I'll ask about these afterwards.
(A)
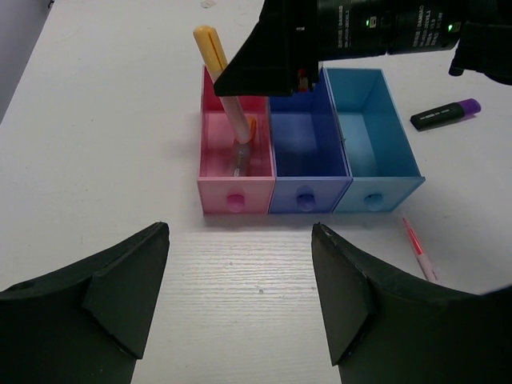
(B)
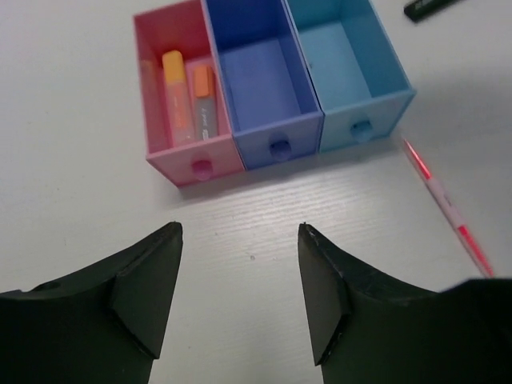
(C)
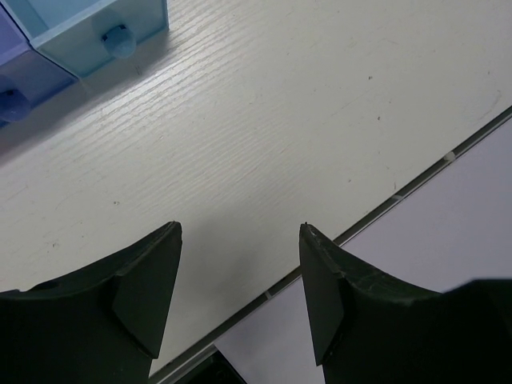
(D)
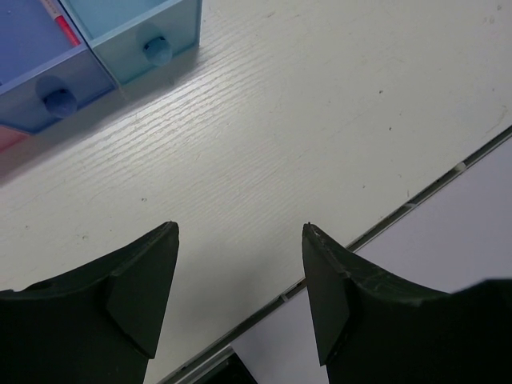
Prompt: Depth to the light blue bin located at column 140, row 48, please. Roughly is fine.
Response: 21 centimeters

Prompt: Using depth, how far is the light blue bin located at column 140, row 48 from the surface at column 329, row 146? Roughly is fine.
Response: 17 centimeters

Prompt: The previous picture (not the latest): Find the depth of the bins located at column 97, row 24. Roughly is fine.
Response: 17 centimeters

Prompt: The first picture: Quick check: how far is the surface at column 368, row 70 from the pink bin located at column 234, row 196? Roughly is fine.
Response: 24 centimeters

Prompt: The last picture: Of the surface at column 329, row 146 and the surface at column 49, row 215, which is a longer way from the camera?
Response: The surface at column 329, row 146

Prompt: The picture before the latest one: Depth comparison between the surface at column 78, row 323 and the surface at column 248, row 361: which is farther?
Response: The surface at column 248, row 361

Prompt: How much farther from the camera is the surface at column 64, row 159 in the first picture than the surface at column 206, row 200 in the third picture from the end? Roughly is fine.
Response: 7 centimeters

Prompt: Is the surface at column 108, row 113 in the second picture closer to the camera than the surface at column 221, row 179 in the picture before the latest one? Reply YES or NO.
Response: NO

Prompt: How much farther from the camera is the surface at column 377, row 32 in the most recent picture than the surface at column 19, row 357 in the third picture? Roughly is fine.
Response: 23 centimeters

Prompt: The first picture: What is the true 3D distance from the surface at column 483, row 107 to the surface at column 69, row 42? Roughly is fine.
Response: 65 centimeters

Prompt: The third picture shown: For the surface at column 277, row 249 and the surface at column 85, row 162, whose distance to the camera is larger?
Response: The surface at column 277, row 249

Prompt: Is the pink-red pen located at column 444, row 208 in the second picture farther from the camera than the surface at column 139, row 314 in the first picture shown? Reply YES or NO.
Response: YES

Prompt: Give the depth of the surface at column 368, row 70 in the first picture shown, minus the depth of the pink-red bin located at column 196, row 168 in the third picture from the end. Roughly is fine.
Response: 10 centimeters

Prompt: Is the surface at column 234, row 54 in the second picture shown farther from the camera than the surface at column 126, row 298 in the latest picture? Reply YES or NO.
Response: YES

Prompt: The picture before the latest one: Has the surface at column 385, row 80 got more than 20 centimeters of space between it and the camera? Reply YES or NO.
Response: YES

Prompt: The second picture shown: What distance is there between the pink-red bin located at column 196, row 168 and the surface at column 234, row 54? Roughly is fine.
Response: 17 centimeters

